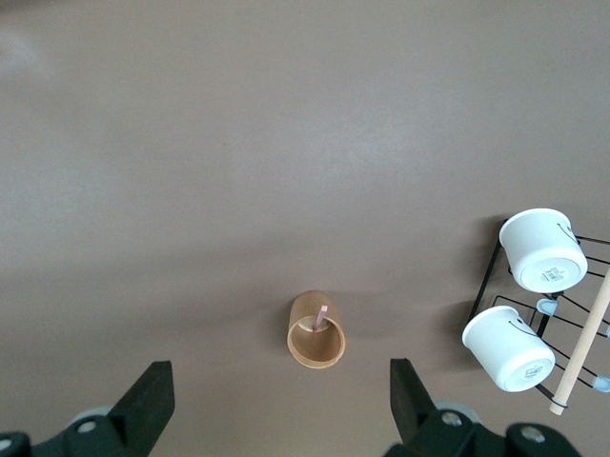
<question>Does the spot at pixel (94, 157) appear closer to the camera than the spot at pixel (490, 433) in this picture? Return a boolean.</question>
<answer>False</answer>
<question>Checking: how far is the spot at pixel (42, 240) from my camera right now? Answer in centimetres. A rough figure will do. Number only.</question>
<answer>62</answer>
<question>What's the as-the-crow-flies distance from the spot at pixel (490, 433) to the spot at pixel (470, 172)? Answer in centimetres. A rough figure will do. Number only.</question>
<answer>57</answer>
